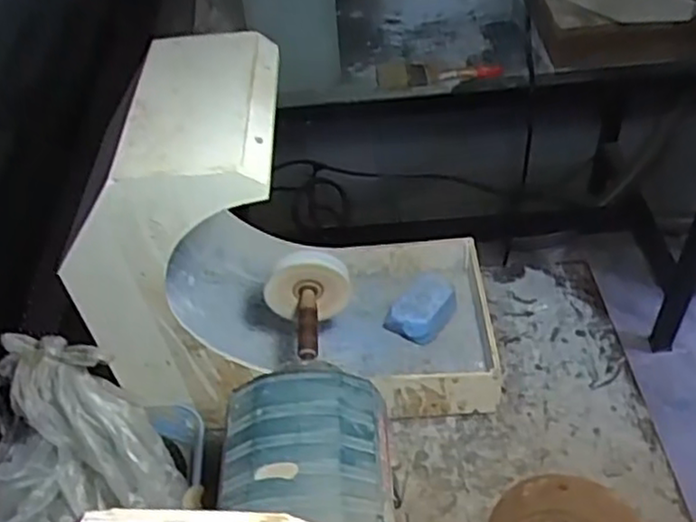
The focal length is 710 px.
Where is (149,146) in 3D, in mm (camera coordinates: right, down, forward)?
(-141, -82, 508)

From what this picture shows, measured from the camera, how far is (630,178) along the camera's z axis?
1.704 meters

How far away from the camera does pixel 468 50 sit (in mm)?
1231

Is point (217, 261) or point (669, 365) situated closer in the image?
point (217, 261)

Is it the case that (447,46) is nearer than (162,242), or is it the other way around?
(162,242)

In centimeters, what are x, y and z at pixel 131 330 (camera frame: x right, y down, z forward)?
(-18.5, 5.9, 60.9)

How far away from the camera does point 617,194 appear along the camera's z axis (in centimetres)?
171.0

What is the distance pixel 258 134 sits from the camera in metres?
0.521

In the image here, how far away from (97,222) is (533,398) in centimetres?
45.7

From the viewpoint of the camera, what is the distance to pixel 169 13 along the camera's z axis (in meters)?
1.377

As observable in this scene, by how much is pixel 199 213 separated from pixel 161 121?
0.077 metres

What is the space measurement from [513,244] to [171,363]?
1.270 meters

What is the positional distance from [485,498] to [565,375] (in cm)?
16.3

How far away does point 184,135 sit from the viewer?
19.99 inches

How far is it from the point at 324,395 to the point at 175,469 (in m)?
0.217

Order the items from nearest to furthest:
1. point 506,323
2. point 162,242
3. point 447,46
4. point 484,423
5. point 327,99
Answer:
1. point 162,242
2. point 484,423
3. point 506,323
4. point 327,99
5. point 447,46

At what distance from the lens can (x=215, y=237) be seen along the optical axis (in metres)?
0.773

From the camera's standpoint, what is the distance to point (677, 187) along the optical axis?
1660 millimetres

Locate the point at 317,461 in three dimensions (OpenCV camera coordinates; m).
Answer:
(-0.021, 0.139, 0.493)

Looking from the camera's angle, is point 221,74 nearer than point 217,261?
Yes

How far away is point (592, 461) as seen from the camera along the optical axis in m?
0.674

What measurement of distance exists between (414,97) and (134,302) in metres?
0.667

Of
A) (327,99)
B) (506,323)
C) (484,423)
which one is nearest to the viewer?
(484,423)
